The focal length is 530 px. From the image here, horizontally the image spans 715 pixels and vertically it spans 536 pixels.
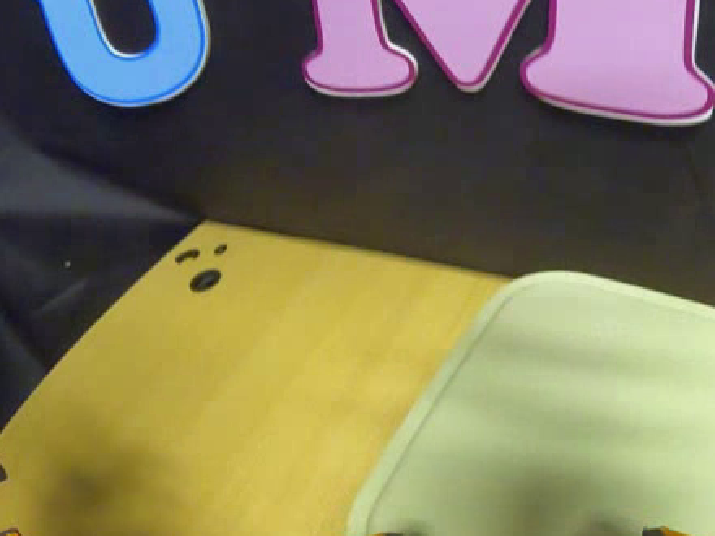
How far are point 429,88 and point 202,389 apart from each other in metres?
0.460

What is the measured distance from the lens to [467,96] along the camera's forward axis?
409 mm

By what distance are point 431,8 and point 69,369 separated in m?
0.721

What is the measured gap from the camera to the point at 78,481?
0.538m

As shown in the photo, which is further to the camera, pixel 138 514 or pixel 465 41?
pixel 138 514

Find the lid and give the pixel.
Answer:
(629, 426)

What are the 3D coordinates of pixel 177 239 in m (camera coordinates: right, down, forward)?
(-0.345, -0.067, 0.964)

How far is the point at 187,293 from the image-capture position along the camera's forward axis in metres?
0.795

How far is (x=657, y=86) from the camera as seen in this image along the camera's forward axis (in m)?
0.311

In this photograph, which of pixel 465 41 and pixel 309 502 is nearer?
pixel 465 41

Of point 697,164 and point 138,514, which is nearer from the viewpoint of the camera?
point 697,164

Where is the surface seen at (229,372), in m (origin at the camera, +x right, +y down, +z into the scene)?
(-0.163, 0.139, 0.634)

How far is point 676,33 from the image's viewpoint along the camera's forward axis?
10.72 inches

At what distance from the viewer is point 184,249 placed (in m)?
0.906

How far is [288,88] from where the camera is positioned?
1.625 feet

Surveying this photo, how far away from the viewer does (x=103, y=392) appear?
25.89 inches

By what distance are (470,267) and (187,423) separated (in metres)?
0.418

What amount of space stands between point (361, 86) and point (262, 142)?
186 millimetres
